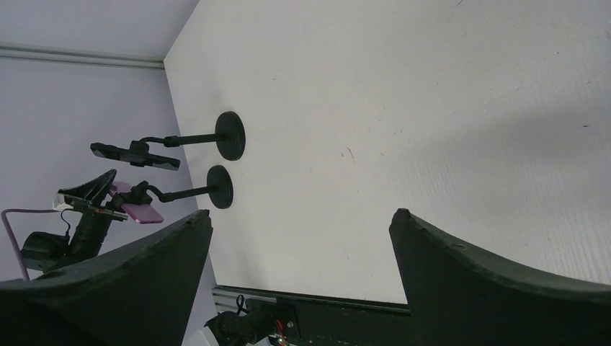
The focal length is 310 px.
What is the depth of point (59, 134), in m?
0.799
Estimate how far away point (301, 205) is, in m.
0.572
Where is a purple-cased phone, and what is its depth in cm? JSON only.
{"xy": [143, 213], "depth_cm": 66.5}
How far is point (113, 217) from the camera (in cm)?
65.4
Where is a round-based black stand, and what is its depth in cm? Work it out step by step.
Location: (217, 179)
Edges: (215, 165), (224, 208)
Apparent size = sqrt((224 - 215)**2 + (208 - 165)**2) = 44 px
Real size ~ 11.0 cm
Distance = focal length * real size / apparent size = 310 * 11.0 / 44 = 77.5 cm
